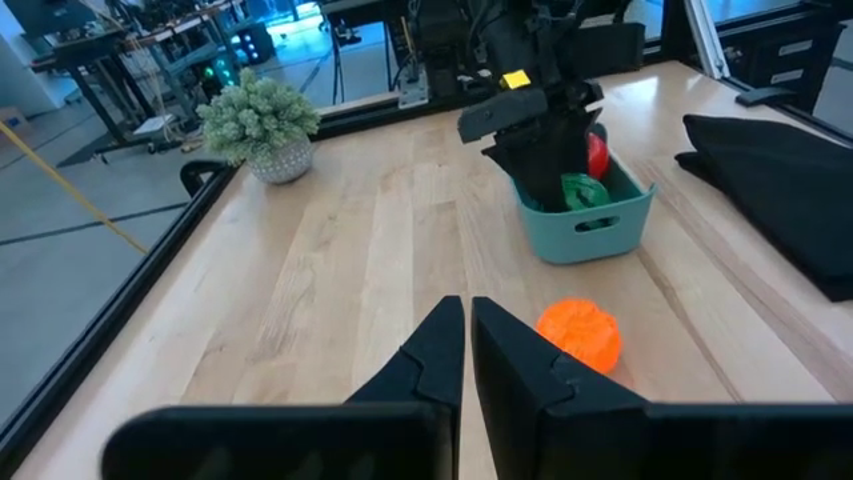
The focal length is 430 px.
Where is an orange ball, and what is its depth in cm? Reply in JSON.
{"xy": [576, 326], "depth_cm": 26.3}
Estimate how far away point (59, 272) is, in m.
2.524
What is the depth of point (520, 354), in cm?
7.4
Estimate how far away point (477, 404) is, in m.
0.276
